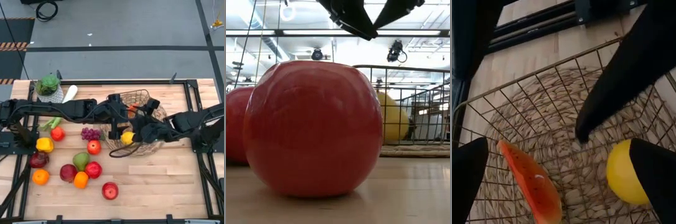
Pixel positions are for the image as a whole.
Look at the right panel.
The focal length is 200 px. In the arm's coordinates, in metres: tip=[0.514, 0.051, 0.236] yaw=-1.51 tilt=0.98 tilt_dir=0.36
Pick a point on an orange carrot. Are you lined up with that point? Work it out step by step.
Orange carrot: at (531, 186)
Going straight down, the gripper lands at: (616, 205)
Offset right in the picture ≈ -0.099 m
Offset up in the picture ≈ 0.021 m
Picture right, in the arm's axes = (cos(yaw), sin(yaw)) = (cos(-1.51), sin(-1.51)) = (0.061, -0.998)
Picture up, in the arm's axes = (-sin(yaw), cos(yaw)) = (0.998, 0.061)
Move = offset right × picture right + offset up × picture up = -0.099 × (0.061, -0.998) + 0.021 × (0.998, 0.061) = (0.015, 0.100) m
Target = tip + move = (0.514, 0.051) + (0.015, 0.100) = (0.529, 0.151) m
Distance to move = √(0.015² + 0.100²) = 0.101 m
Lined up (within 0.02 m)? 0.101 ≥ 0.02, so no
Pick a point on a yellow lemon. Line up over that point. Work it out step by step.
Yellow lemon: at (624, 175)
Going straight down, the gripper lands at: (616, 205)
Offset right in the picture ≈ 0.021 m
Offset up in the picture ≈ 0.022 m
Picture right, in the arm's axes = (cos(yaw), sin(yaw)) = (cos(-1.51), sin(-1.51)) = (0.061, -0.998)
Picture up, in the arm's axes = (-sin(yaw), cos(yaw)) = (0.998, 0.061)
Move = offset right × picture right + offset up × picture up = 0.021 × (0.061, -0.998) + 0.022 × (0.998, 0.061) = (0.023, -0.020) m
Target = tip + move = (0.514, 0.051) + (0.023, -0.020) = (0.537, 0.031) m
Distance to move = √(0.023² + (-0.020)²) = 0.030 m
Lined up before moving (within 0.02 m)? 0.030 ≥ 0.02, so no
